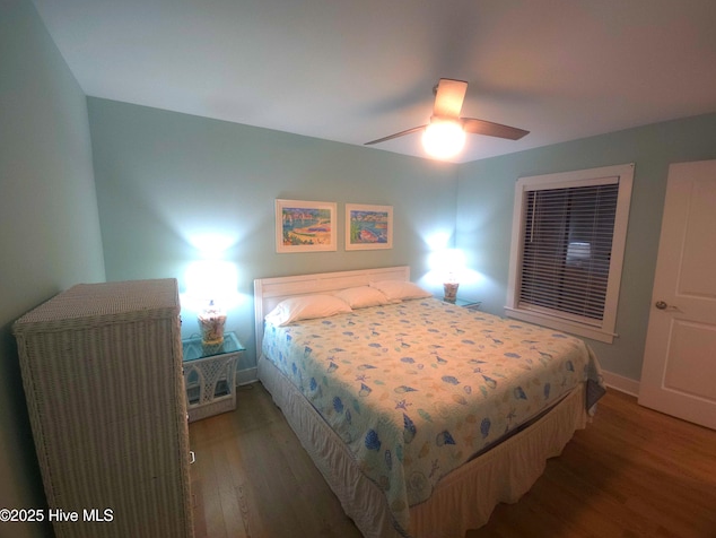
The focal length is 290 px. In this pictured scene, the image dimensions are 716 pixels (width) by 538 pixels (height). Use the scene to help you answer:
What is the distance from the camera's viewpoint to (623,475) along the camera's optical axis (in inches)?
76.3

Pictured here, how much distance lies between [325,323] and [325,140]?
1932 millimetres

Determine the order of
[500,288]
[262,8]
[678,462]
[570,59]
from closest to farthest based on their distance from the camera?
[262,8]
[570,59]
[678,462]
[500,288]

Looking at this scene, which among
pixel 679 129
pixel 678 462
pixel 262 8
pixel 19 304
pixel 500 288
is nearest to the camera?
pixel 19 304

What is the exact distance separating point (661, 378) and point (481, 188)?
2701 mm

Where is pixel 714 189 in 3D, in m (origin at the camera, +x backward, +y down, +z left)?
(-2.27, -0.62, -2.75)

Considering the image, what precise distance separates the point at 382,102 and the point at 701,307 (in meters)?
3.03

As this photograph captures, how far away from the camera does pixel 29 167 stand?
1098mm

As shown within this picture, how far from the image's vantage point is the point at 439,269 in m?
4.32

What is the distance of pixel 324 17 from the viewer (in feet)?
4.36

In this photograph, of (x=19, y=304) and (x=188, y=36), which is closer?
(x=19, y=304)

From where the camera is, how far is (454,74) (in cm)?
177

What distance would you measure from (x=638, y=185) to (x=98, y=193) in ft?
15.0

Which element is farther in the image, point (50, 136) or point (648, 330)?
point (648, 330)

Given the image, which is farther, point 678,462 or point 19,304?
point 678,462

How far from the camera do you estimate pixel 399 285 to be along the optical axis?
352cm

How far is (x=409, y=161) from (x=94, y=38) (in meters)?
3.09

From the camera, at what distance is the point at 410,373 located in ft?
5.72

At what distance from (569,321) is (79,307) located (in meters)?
4.03

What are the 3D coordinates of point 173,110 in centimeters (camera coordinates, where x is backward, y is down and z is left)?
(-240, -129, 150)

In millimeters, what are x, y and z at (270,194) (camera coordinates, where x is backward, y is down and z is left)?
(-2911, -730, 865)

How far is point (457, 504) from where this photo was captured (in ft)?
4.84

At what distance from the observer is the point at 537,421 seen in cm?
187
